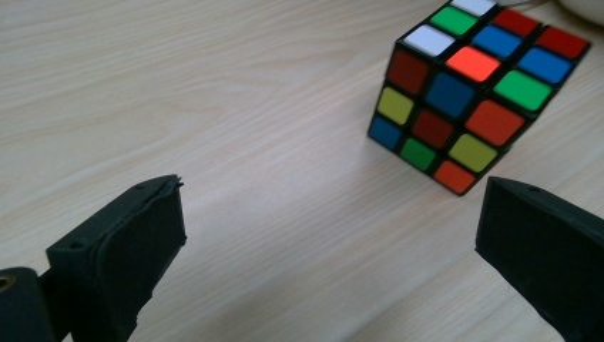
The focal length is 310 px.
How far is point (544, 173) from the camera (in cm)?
15.6
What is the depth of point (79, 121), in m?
0.17
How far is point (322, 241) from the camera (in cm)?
13.5
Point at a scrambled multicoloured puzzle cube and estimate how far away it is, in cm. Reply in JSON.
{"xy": [483, 63], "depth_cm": 11.1}
